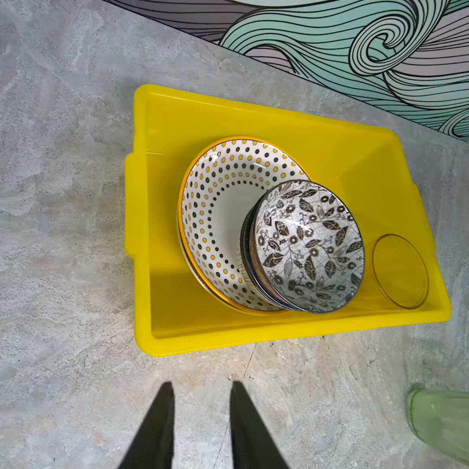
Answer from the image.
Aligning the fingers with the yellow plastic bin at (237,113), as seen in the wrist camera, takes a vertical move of 0.074 meters up.
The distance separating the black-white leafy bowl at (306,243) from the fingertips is 0.231 meters.
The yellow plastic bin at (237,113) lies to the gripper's right.
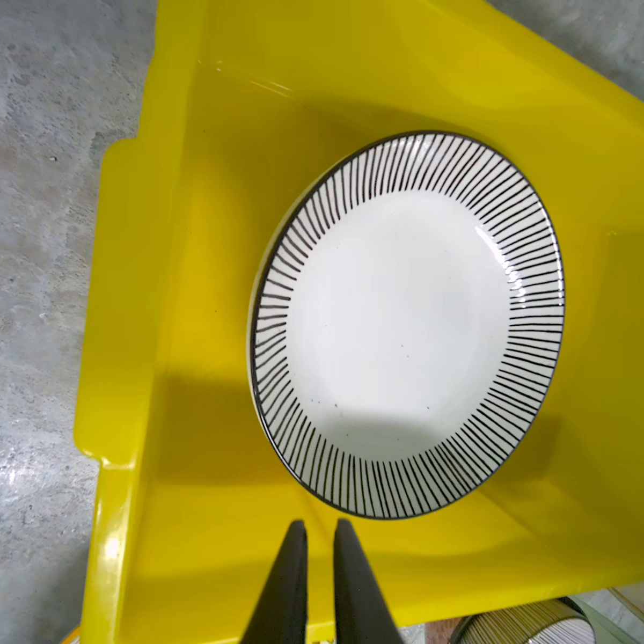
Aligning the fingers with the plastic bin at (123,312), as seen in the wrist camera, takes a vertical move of 0.045 meters up.
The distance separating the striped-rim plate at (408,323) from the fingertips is 0.157 meters.
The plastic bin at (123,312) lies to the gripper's left.
